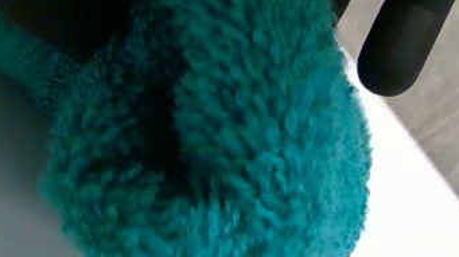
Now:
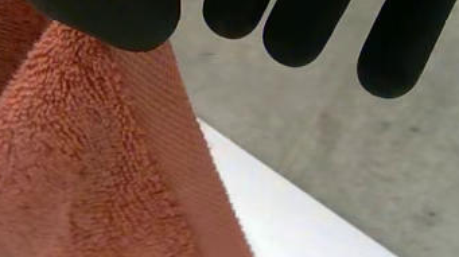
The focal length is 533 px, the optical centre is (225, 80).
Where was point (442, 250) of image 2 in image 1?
out of view
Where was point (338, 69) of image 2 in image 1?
out of view
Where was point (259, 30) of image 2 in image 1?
out of view
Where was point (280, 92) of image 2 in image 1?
[458, 45]
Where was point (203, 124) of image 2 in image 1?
[343, 49]
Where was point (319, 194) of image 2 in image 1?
[457, 182]
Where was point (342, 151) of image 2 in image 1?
out of view
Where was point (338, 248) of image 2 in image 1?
out of view
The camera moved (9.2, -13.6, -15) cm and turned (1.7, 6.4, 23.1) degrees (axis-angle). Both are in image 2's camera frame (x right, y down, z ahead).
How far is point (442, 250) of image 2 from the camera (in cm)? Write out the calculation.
In image 1: out of view, so can't triangulate
Depth by eye ≈ 71.9 cm
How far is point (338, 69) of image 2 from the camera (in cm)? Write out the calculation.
In image 1: out of view, so can't triangulate
Depth by eye ≈ 78.3 cm
